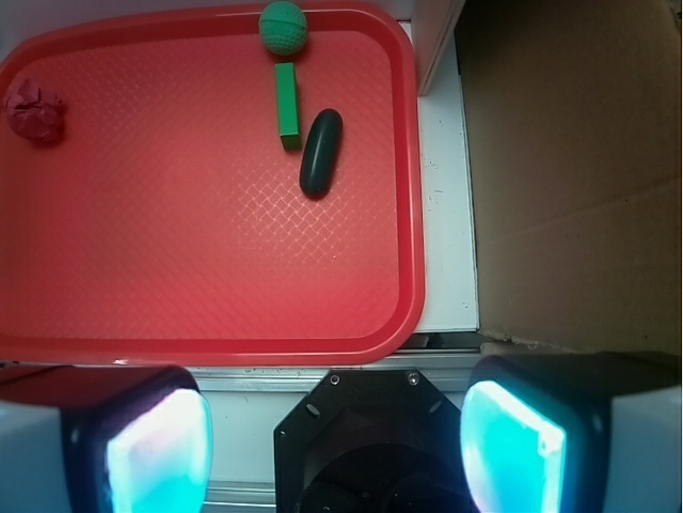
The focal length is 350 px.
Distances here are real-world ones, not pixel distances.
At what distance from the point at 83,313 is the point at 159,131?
17.7cm

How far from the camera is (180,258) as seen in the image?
307 millimetres

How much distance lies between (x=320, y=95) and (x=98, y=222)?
9.14 inches

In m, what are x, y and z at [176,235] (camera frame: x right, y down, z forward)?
(-0.131, -0.023, 0.309)

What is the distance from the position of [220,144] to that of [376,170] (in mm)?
142

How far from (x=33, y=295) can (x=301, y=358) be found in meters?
0.254

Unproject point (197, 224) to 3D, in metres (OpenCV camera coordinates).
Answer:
(-0.112, -0.032, 0.310)

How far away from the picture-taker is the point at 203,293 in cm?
30.4

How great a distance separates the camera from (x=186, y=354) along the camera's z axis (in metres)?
0.286

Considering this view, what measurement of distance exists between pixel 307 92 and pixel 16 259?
31.3 cm

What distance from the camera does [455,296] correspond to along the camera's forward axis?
0.307 meters

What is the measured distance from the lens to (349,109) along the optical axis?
12.42 inches

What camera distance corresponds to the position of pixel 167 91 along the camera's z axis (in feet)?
1.043

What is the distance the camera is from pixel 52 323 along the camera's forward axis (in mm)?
302

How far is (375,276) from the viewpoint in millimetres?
306

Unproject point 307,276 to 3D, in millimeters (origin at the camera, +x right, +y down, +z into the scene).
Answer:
(-14, 13, 306)

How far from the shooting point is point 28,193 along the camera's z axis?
31.2cm

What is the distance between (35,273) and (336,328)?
281 mm
